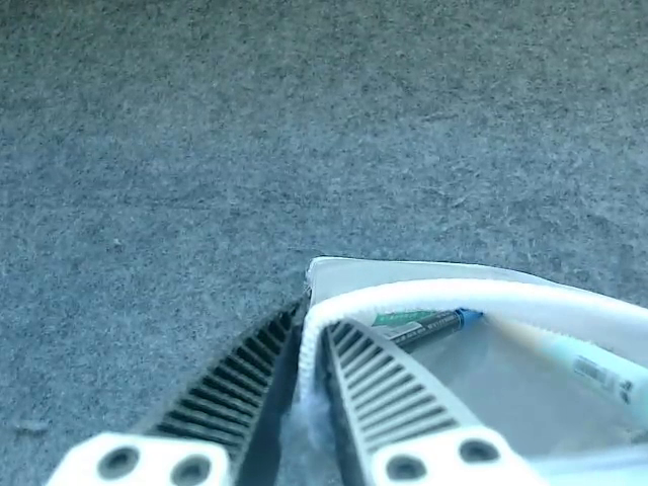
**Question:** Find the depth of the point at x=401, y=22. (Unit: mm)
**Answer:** about 347 millimeters

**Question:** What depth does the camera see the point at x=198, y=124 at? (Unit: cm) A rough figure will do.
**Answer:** about 35 centimeters

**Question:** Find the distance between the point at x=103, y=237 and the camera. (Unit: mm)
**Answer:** about 333 millimeters

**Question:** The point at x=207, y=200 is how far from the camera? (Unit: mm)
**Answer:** about 330 millimeters

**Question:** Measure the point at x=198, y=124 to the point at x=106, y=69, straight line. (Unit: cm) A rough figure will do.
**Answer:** about 10 centimeters

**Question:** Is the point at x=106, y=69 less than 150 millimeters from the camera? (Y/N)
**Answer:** N

